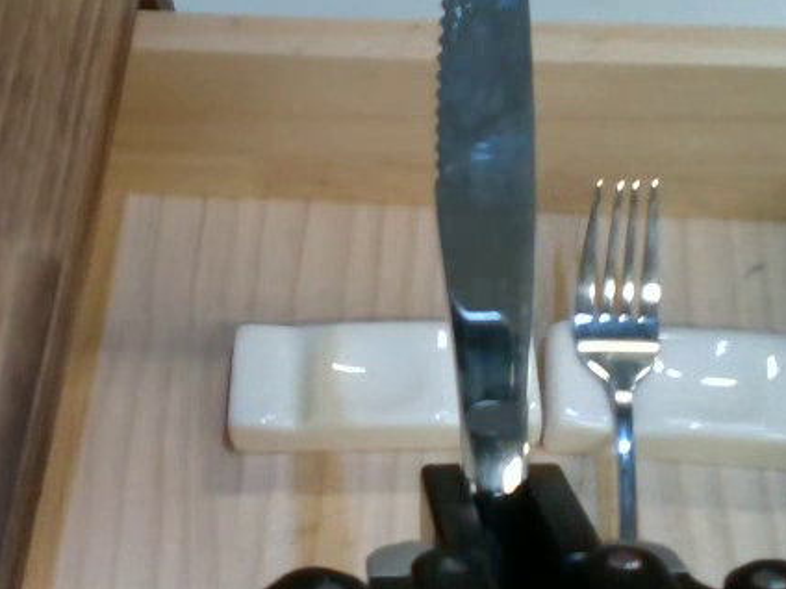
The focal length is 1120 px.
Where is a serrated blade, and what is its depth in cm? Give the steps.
Location: (484, 73)
Edges: (436, 192), (534, 192)
Size in the image = 534 - 436 = 98 px
Actual size: about 1.4 cm
Distance from the camera = focal length * actual size / size in the image = 1120 * 1.4 / 98 = 16.0 cm
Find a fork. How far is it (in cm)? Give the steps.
Location: (616, 319)
Edges: (581, 360), (653, 360)
Size in the image = 653 - 581 = 72 px
Actual size: about 2.3 cm
Distance from the camera = focal length * actual size / size in the image = 1120 * 2.3 / 72 = 35.8 cm
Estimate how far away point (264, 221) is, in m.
0.429
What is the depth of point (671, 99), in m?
0.351
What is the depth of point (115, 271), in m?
0.427
